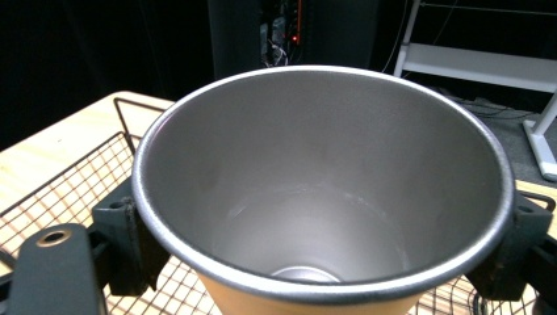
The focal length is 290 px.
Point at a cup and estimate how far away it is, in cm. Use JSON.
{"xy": [322, 183], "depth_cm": 13.0}
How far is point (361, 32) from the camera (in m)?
1.370
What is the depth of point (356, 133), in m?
0.109
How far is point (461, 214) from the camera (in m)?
0.073
